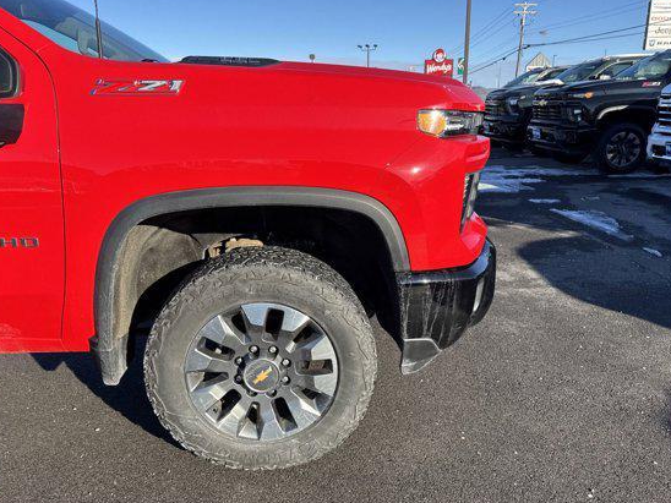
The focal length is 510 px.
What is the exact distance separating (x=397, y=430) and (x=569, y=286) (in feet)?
8.76

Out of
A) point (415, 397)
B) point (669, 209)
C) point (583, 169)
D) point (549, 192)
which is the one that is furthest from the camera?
point (583, 169)

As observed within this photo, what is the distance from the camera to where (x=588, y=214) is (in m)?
6.99

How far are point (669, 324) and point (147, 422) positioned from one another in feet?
11.8

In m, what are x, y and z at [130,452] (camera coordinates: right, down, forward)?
(-0.94, 0.92, 2.29)

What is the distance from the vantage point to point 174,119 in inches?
70.7

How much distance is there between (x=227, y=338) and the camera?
202cm

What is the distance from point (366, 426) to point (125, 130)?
1.74 meters

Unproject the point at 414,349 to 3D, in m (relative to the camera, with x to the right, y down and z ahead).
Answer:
(0.33, 0.42, 2.17)

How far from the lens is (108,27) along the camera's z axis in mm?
2874

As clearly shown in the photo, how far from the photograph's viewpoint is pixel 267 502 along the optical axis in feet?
6.67

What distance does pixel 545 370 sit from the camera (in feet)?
10.2

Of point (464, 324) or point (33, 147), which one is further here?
point (464, 324)

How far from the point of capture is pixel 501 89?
48.6 ft

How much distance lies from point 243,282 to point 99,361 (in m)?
0.67

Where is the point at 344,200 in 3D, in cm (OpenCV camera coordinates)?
(3, -19, 193)

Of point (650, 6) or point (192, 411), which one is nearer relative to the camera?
point (192, 411)

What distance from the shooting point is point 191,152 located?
1.81m

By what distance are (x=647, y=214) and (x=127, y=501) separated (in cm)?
722

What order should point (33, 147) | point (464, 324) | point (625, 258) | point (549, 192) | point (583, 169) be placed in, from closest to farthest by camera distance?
point (33, 147), point (464, 324), point (625, 258), point (549, 192), point (583, 169)

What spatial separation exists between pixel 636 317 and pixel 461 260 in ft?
8.09

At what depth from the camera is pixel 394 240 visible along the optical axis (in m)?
2.02
